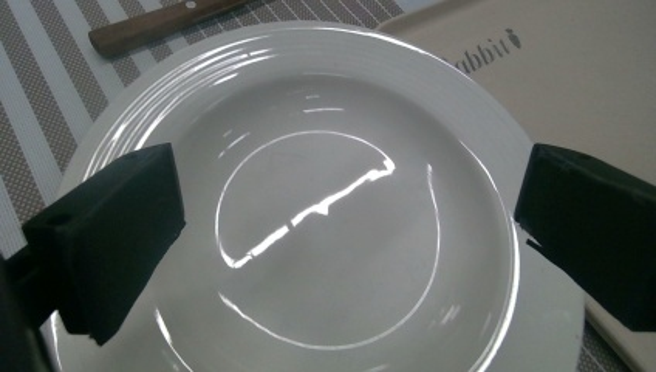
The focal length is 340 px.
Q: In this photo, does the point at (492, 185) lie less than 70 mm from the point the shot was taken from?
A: No
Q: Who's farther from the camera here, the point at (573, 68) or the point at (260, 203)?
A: The point at (573, 68)
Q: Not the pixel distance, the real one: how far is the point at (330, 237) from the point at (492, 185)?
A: 82 mm
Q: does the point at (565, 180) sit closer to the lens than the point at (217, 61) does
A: Yes
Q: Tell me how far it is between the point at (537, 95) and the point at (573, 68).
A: 47 mm
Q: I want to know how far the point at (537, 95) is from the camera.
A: 228 mm
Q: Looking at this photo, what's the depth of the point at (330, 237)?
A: 159 mm
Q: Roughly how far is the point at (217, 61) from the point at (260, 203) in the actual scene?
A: 73 mm
